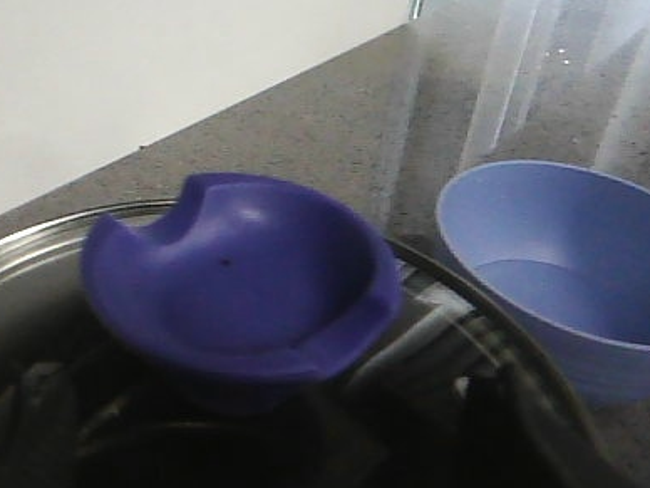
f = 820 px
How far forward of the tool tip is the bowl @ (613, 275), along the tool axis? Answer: 0.305 m
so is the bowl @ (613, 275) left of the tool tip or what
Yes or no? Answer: No
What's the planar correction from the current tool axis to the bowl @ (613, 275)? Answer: Right by 0.189 m, down by 0.128 m
